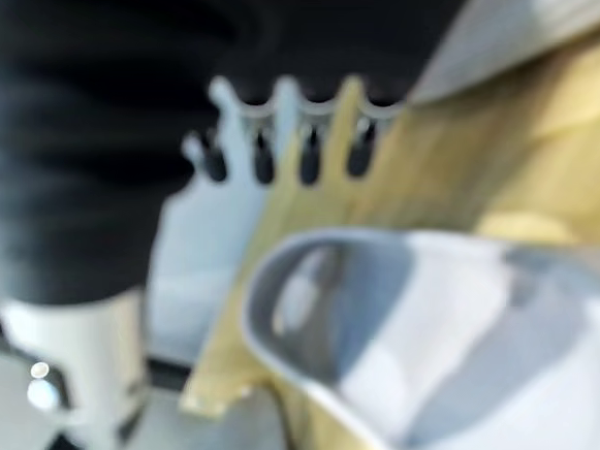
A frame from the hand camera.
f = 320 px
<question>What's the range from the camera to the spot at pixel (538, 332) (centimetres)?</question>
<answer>The depth is 12.8 cm.</answer>
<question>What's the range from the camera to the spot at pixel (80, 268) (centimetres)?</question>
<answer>The depth is 7.4 cm.</answer>
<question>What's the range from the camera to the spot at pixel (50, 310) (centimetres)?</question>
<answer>The depth is 7.9 cm.</answer>
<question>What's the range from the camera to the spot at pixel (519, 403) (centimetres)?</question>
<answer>The depth is 12.9 cm.</answer>
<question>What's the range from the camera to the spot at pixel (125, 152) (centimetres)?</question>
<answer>The depth is 6.3 cm.</answer>
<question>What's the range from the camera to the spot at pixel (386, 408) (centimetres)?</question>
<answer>The depth is 17.6 cm.</answer>
